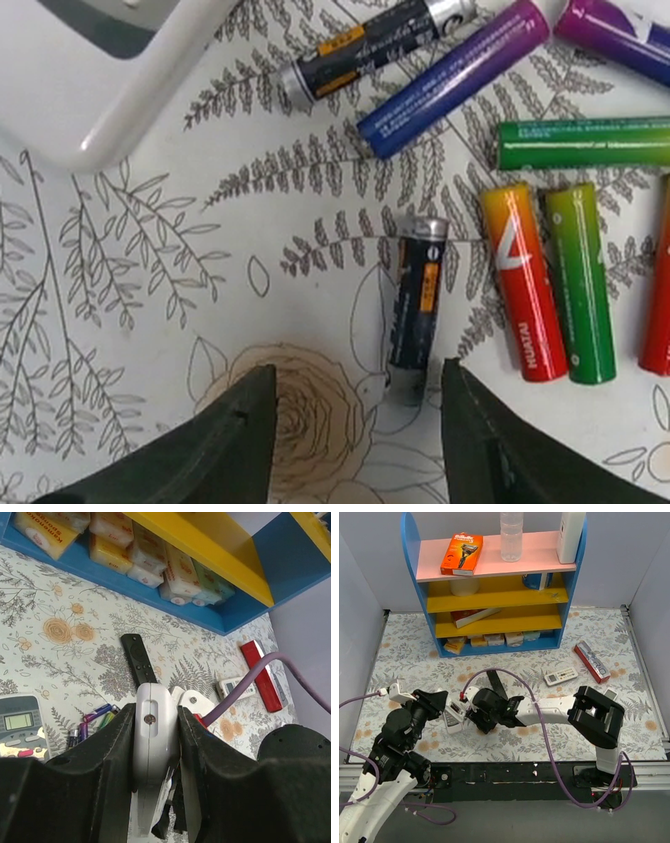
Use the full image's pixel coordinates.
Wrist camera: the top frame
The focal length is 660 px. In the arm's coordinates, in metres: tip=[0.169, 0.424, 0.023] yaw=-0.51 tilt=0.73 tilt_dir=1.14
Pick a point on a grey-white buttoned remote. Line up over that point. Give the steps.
Grey-white buttoned remote: at (78, 6)
Going straight down, the gripper lands at: (360, 375)
Error right in the image ≈ -0.053 m
Error up in the image ≈ 0.079 m
Image right, in the arm's axes = (cos(yaw), sin(yaw)) = (cos(-0.51), sin(-0.51)) = (0.873, -0.488)
Image up, in the arm's axes = (-sin(yaw), cos(yaw)) = (0.488, 0.873)
Move = error right · image right + error up · image up = -0.053 · (0.873, -0.488) + 0.079 · (0.488, 0.873) = (-0.008, 0.095) m
Goal = tip + move = (0.169, 0.424) + (-0.008, 0.095) = (0.161, 0.519) m
Length of the move = √((-0.008)² + 0.095²) = 0.095 m
Lined up already (within 0.02 m)? 0.095 ≥ 0.02, so no
